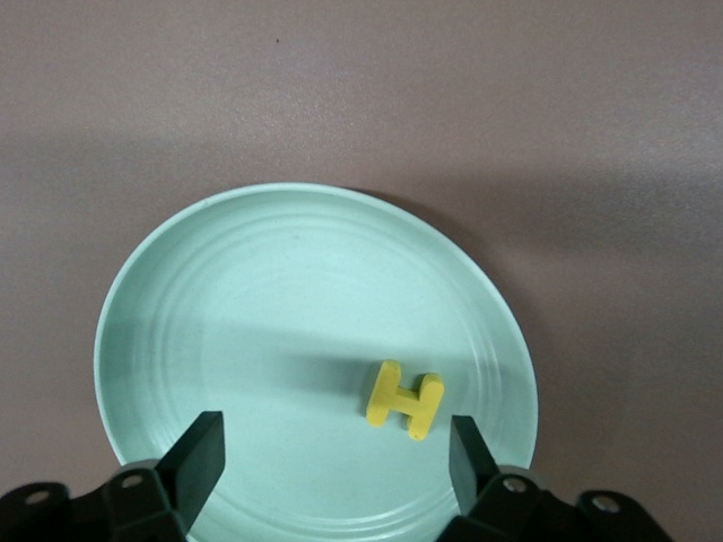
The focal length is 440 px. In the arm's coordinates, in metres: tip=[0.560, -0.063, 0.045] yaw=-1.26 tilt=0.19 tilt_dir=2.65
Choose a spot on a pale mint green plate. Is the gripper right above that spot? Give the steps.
Pale mint green plate: at (281, 328)
Spot straight below the gripper: (357, 383)
Error right in the image ~ -0.036 m
Error up in the image ~ 0.027 m
Image right, in the arm's axes = (cos(yaw), sin(yaw)) = (cos(-1.26), sin(-1.26)) = (0.306, -0.952)
Image up, in the arm's axes = (-sin(yaw), cos(yaw)) = (0.952, 0.306)
Move = error right * image right + error up * image up = -0.036 * (0.306, -0.952) + 0.027 * (0.952, 0.306) = (0.015, 0.043) m
New position = tip + move = (0.560, -0.063) + (0.015, 0.043) = (0.575, -0.020) m
Distance to move = sqrt(0.015**2 + 0.043**2) = 0.046 m
Lined up (within 0.02 m)? 0.046 >= 0.02, so no
